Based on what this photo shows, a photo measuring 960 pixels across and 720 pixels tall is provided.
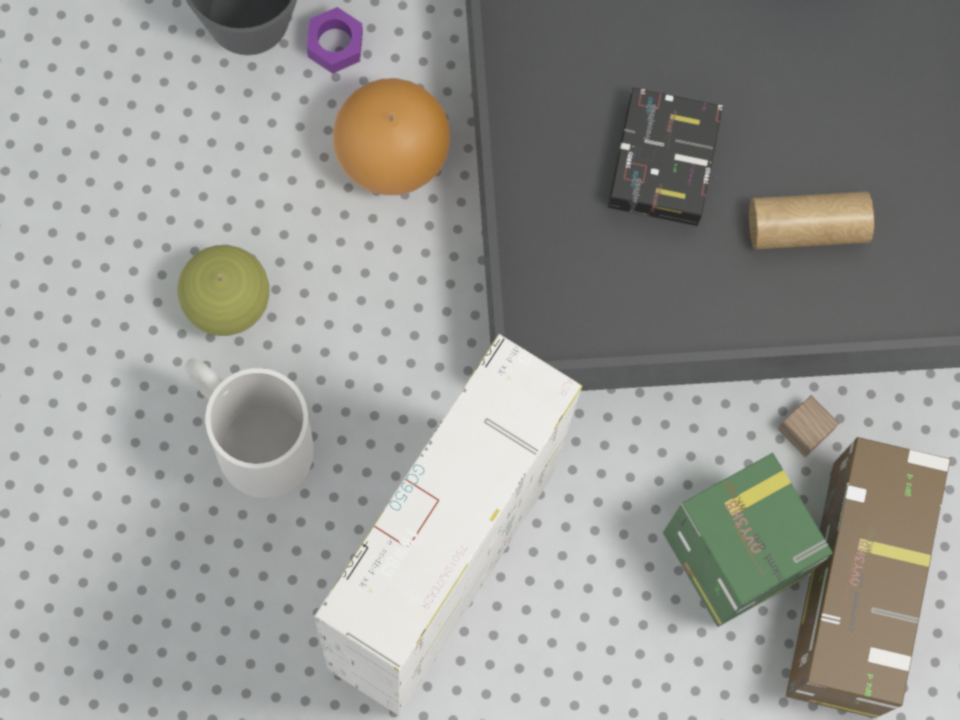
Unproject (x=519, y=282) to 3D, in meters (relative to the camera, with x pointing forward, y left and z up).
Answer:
(1.794, -0.028, 0.055)

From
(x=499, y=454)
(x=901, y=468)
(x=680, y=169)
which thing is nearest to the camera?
(x=499, y=454)

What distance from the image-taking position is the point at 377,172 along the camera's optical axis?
1749 millimetres

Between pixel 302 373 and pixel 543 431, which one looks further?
pixel 302 373

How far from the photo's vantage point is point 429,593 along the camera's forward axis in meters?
1.448

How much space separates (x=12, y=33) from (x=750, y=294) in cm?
56.6

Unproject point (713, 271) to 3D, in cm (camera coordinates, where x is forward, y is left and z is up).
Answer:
(180.1, -16.7, 6.3)

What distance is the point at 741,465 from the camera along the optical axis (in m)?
1.773

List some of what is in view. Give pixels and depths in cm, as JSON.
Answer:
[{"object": "nut", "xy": [330, 23], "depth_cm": 182.3}]

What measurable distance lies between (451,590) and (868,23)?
24.53 inches

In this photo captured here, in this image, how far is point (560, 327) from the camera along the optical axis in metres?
1.788

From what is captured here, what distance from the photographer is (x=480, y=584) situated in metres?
1.717

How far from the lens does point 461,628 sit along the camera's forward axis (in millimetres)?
1741

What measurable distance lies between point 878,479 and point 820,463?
103mm

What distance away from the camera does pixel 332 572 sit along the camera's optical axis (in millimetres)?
1747

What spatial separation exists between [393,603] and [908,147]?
1.970 ft

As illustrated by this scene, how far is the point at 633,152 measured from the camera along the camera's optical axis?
1.789 m
